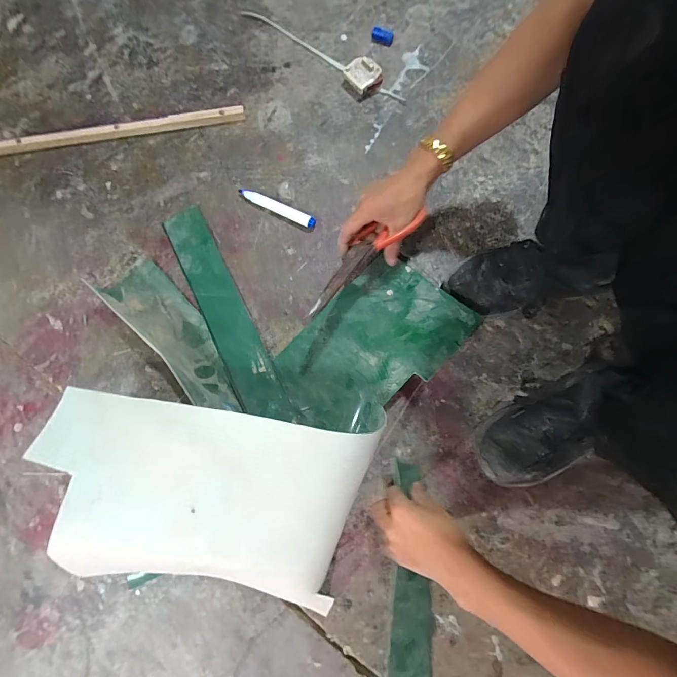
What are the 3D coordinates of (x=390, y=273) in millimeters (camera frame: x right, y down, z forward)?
(78, -96, 518)

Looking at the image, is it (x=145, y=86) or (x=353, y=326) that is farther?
(x=145, y=86)

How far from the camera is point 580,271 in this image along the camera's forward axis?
41.2 centimetres

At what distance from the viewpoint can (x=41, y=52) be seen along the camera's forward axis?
63.1cm

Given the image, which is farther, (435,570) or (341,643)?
(341,643)

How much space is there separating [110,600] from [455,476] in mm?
488

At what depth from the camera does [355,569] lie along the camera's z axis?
46.5cm

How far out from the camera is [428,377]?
454 millimetres

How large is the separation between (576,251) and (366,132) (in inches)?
15.23

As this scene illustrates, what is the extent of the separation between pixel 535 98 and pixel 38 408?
2.484 feet

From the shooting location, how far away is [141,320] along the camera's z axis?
20.39 inches

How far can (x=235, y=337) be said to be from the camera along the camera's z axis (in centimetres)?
51.8

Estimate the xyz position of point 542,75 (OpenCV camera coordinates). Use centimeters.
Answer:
(21.4, -27.5, 36.5)

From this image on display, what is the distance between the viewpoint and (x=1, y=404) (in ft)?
1.66

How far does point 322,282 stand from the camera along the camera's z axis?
538 mm

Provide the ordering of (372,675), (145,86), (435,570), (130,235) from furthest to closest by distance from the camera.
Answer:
(145,86), (130,235), (372,675), (435,570)

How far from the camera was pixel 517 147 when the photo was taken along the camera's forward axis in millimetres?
579

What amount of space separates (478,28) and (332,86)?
0.921 feet

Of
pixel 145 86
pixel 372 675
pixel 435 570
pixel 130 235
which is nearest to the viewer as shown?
pixel 435 570

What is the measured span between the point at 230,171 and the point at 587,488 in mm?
720

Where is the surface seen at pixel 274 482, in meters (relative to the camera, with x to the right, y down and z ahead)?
(-0.069, 0.154, 0.374)

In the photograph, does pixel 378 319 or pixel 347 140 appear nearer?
pixel 378 319

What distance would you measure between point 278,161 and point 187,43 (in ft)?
0.98
